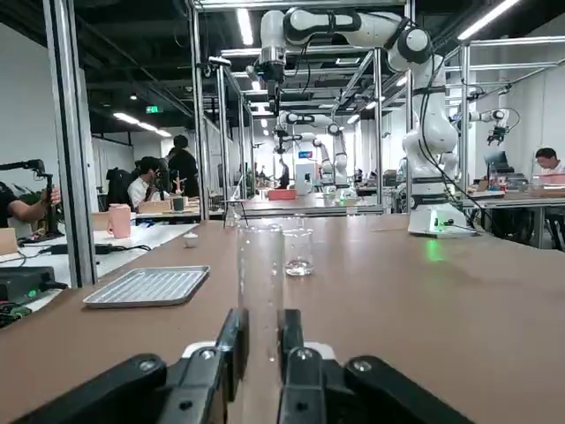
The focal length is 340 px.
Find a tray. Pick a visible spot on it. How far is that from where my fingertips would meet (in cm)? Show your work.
Where the fingertips would meet: at (265, 328), depth ≈ 15.6 cm
Tray: at (146, 286), depth ≈ 73.4 cm
Ahead = object depth − fingertip depth = 73.4 − 15.6 = 57.8 cm
Right of the fingertips ≈ -28.8 cm
Down from the fingertips ≈ 10.0 cm
Straight-line distance = √(ahead² + right² + down²) = √(57.8² + (-28.8)² + 10.0²) = 65.3 cm
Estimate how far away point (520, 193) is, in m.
2.921
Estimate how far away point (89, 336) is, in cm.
51.0
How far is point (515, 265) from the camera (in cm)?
78.9
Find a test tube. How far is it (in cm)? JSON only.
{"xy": [259, 243], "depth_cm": 13.4}
